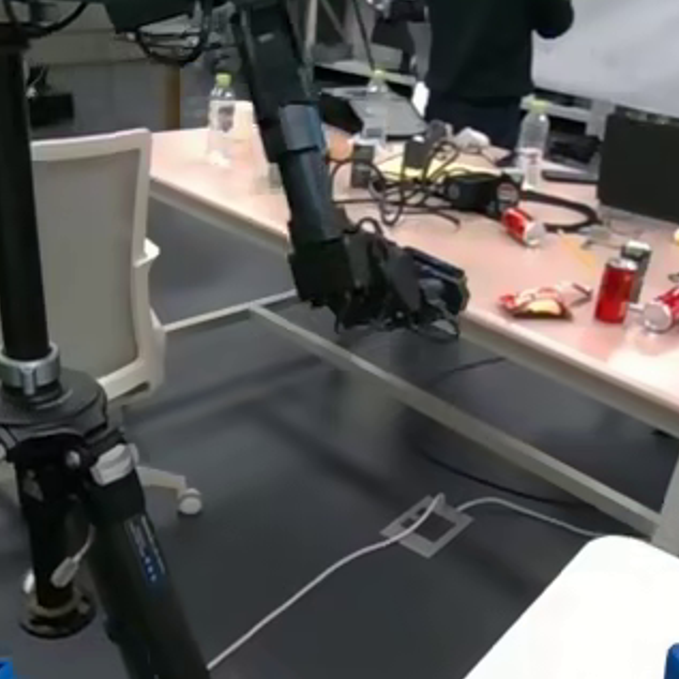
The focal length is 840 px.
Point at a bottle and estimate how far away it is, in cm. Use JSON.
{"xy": [532, 146], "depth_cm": 210.9}
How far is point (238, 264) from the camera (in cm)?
352.5
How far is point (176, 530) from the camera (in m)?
2.021
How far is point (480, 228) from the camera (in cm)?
181.0
